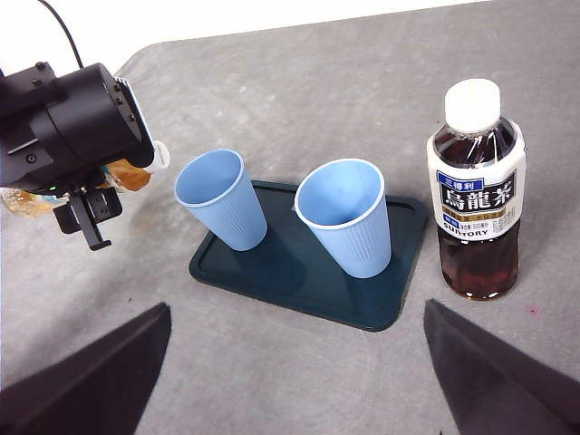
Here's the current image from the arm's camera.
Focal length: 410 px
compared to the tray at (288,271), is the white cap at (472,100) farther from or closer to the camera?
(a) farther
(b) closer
b
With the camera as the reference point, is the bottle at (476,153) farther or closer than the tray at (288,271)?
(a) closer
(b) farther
a
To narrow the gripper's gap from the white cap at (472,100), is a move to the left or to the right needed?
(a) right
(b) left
a
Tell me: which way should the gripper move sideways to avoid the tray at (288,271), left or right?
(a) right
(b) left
a
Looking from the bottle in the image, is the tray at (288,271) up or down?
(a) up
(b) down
b
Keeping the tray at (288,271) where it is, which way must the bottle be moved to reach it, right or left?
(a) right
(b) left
b
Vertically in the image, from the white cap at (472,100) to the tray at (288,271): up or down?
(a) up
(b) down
b
